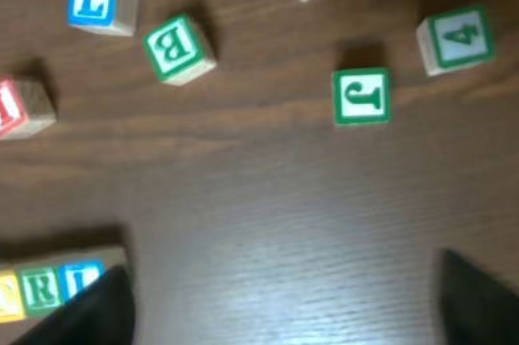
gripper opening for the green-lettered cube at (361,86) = 3.1 cm
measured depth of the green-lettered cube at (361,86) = 23.6 cm
